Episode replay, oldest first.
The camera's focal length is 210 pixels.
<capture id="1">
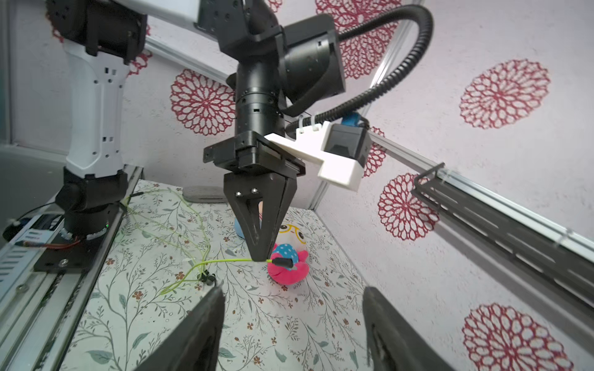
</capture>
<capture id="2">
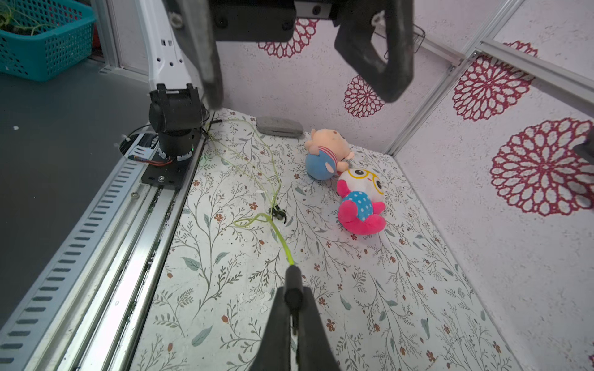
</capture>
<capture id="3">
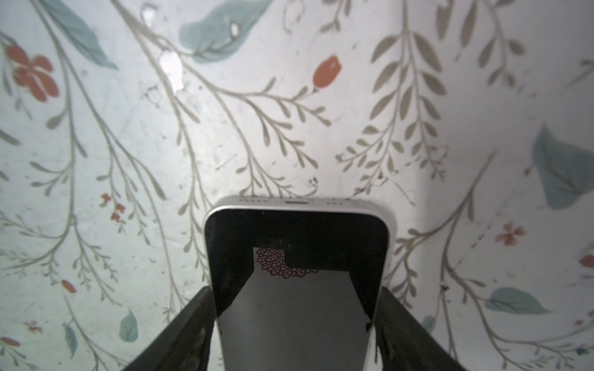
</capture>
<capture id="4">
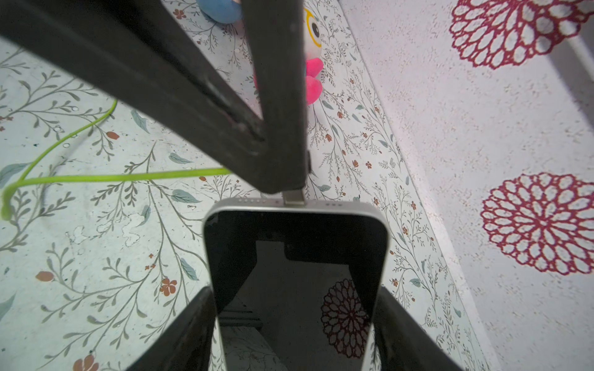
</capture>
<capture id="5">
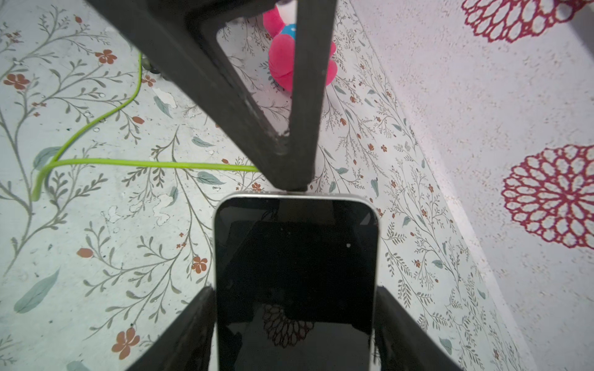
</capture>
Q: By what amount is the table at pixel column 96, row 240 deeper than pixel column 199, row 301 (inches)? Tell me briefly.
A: Looks like 4.0 inches.
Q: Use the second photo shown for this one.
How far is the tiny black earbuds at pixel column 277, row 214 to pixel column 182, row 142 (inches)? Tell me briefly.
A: Around 9.5 inches.
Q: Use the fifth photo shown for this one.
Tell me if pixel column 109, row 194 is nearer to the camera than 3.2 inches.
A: No
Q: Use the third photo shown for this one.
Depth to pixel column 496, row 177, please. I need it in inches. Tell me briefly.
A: Close to 3.0 inches.
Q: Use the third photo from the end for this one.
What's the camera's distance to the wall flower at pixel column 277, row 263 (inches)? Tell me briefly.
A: 3.4 inches.
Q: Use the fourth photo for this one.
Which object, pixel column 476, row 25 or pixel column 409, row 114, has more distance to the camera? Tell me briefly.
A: Pixel column 409, row 114 is further away.
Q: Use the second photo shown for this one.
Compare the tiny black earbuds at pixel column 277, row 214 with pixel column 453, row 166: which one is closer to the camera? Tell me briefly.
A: It's the tiny black earbuds at pixel column 277, row 214.
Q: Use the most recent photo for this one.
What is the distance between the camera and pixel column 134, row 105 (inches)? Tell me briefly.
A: Estimated at 9.3 inches.
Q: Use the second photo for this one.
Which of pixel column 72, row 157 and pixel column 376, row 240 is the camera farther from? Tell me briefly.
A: Pixel column 376, row 240, I'd say.
